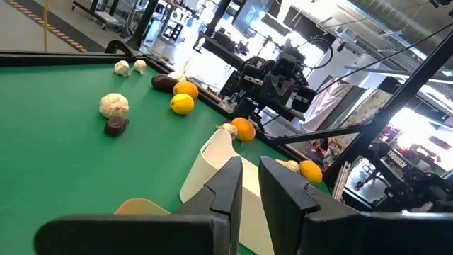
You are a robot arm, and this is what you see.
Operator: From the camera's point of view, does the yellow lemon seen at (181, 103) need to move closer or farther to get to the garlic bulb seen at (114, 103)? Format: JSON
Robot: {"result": "closer"}
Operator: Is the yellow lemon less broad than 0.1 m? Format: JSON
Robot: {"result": true}
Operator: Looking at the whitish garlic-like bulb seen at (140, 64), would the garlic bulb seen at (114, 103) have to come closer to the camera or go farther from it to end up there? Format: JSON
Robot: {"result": "farther"}
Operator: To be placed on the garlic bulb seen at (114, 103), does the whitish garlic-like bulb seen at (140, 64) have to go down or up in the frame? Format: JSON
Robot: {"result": "down"}
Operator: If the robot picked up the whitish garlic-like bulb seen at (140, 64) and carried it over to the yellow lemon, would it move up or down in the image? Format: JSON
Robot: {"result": "down"}
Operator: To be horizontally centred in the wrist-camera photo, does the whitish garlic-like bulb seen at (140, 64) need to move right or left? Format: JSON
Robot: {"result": "right"}
